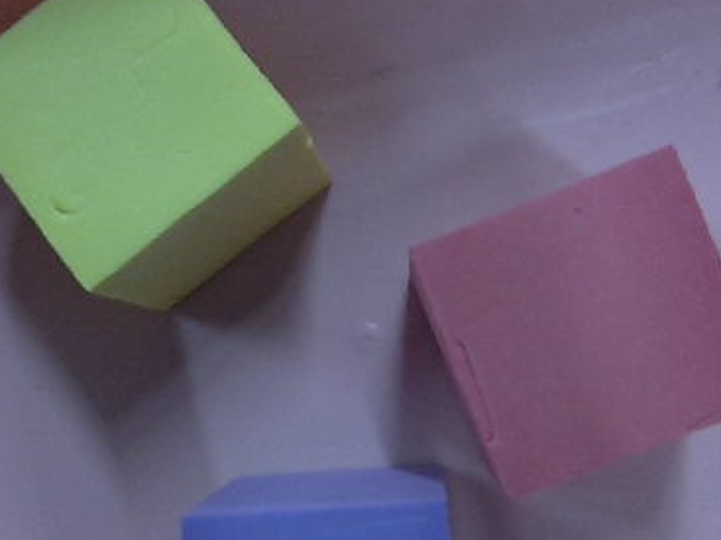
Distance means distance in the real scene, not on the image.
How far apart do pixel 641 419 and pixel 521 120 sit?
0.104 metres

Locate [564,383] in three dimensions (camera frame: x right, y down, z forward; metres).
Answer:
(0.044, 0.025, 0.196)

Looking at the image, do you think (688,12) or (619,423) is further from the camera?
(688,12)

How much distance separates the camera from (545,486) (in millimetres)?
194

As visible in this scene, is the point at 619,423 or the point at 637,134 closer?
the point at 619,423

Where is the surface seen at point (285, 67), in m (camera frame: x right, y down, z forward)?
(-0.022, -0.059, 0.271)

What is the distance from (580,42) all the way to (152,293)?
140 mm

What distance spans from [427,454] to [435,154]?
86mm

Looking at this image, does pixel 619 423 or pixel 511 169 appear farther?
pixel 511 169

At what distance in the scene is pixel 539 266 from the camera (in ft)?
0.654

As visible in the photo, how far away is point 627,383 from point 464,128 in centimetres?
10.0

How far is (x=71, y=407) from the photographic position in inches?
10.46

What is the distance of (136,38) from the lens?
213mm

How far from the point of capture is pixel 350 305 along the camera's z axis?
0.262m

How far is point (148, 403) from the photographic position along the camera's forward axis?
26.4 cm

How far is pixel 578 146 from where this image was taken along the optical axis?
0.262 metres

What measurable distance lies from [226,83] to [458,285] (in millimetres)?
69

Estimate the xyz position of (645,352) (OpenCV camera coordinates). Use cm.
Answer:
(6.2, 1.8, 19.5)

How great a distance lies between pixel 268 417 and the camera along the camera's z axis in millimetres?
261

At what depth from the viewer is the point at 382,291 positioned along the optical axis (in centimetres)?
26.2

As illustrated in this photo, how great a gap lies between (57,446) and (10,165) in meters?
0.093
